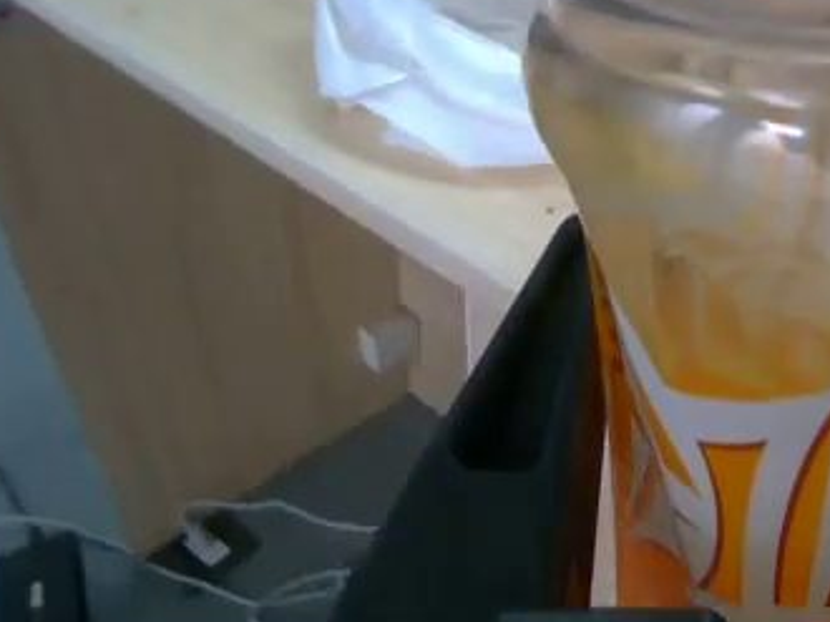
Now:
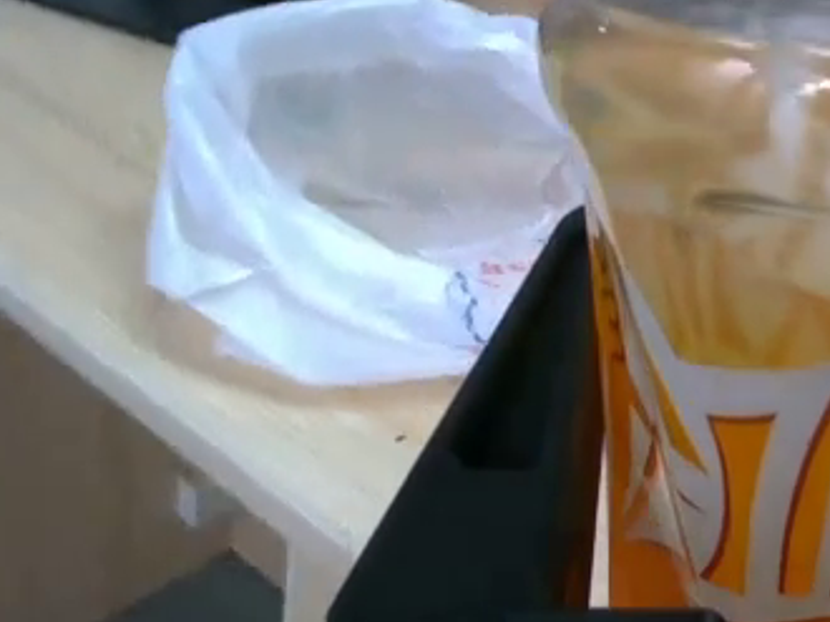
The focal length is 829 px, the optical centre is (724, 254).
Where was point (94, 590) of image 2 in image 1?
[306, 422]
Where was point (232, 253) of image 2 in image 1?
[387, 59]
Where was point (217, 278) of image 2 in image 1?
[377, 81]
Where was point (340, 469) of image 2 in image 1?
[502, 233]
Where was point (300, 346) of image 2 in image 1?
[455, 134]
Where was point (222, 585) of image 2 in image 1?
[404, 425]
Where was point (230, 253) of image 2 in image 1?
[385, 59]
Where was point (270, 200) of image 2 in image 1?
[414, 11]
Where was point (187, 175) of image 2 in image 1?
out of view
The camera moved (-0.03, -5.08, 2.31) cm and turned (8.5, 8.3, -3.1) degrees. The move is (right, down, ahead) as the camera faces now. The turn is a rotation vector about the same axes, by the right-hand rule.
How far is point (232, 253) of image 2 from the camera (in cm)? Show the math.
Match in image 1: (387, 59)
Lens distortion: small
Corrected for the turn = (387, 59) rotated by (-8.5, -8.3, 3.1) degrees = (257, 154)
Disparity in y = 154 - 253 = -99 px
Pixels from centre = 154 - 254 = -100 px
Depth = (focal length × move down - pixels from centre × move ahead) / disparity = (829 × (-5.08) - (-100) × 2.31) / (-99) = (-4211.32 - (-231)) / (-99) = -3980.32 / (-99) = 40.2 cm
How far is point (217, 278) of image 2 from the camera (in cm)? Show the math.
Match in image 1: (377, 81)
Lens distortion: small
Corrected for the turn = (377, 81) rotated by (-8.5, -8.3, 3.1) degrees = (243, 176)
Disparity in y = 176 - 278 = -102 px
Pixels from centre = 176 - 254 = -78 px
Depth = (focal length × move down - pixels from centre × move ahead) / disparity = (829 × (-5.08) - (-78) × 2.31) / (-102) = (-4211.32 - (-180.18)) / (-102) = -4031.14 / (-102) = 39.5 cm
